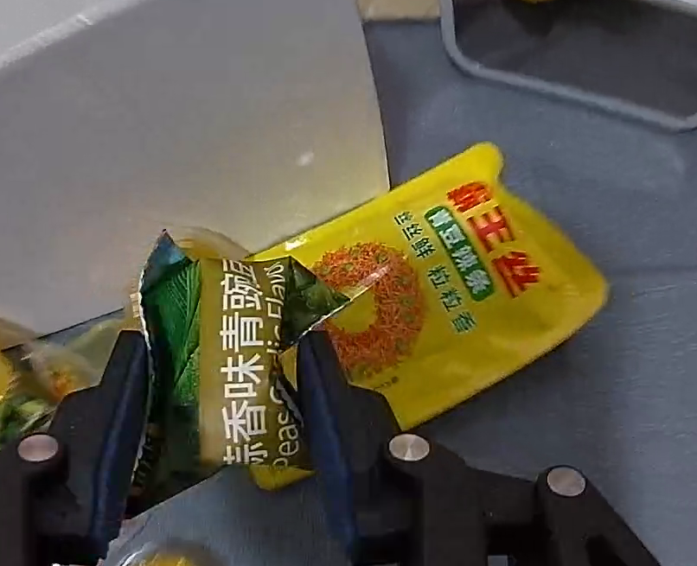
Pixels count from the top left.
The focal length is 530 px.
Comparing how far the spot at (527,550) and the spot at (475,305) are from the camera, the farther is the spot at (475,305).
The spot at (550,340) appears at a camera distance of 154 millimeters.
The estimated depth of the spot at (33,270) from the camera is 170 millimeters.
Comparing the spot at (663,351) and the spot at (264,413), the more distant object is the spot at (663,351).
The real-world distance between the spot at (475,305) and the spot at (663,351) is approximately 73 millimeters.
